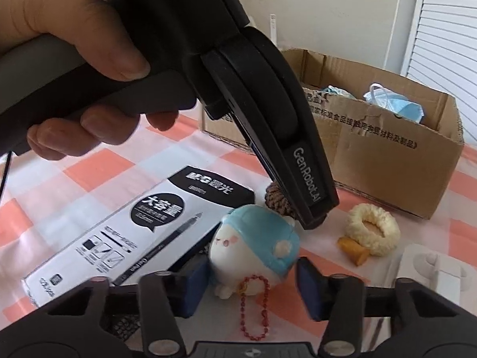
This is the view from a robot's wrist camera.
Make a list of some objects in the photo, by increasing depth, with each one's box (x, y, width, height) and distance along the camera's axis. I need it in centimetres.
1. blue and white figurine: [209, 205, 91, 94]; 12.7 cm
2. white pen box: [22, 167, 233, 140]; 17.6 cm
3. cream ring-shaped snack: [346, 204, 55, 52]; 19.2 cm
4. brown pine cone: [265, 182, 32, 37]; 20.2 cm
5. brown cardboard box: [202, 49, 261, 170]; 22.3 cm

